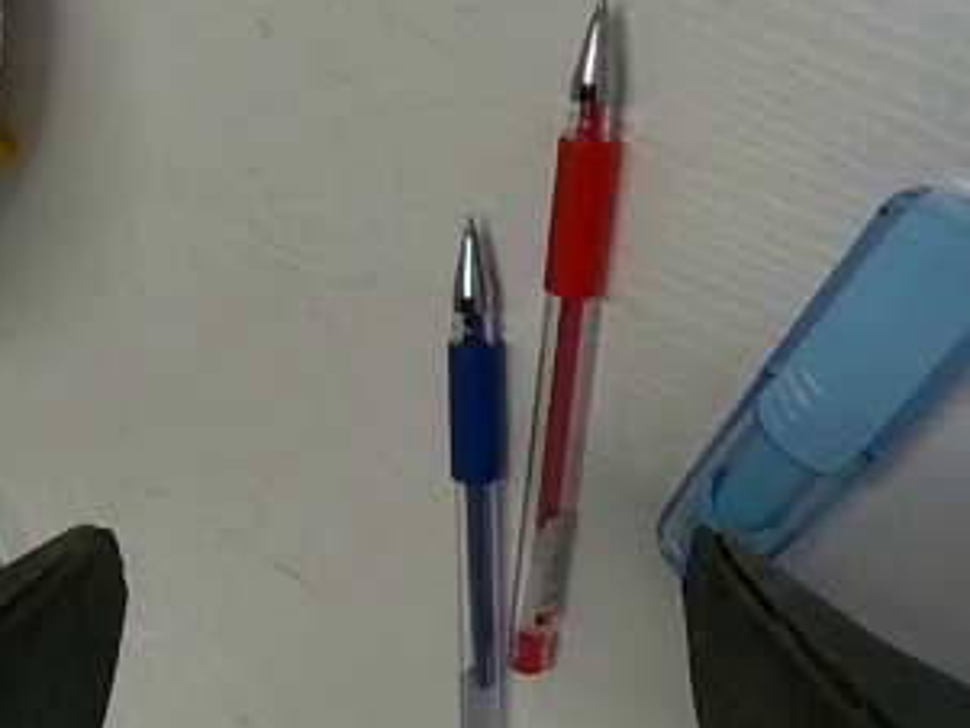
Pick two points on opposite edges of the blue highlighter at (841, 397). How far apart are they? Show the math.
Real size ≈ 2.4 cm
Endpoints: (781, 345), (893, 443)
Size in pixels = √((893 - 781)² + (443 - 345)²) = 149 px
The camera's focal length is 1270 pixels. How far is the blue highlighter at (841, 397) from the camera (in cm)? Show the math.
Distance = focal length · real size / size in pixels = 1270 · 2.4 / 149 = 20.5 cm
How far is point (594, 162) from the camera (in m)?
0.228
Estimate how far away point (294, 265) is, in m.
0.282
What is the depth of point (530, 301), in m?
0.251
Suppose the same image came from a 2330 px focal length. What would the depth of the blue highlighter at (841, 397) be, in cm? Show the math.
Distance = focal length · real size / size in pixels = 2330 · 2.4 / 149 = 37.5 cm
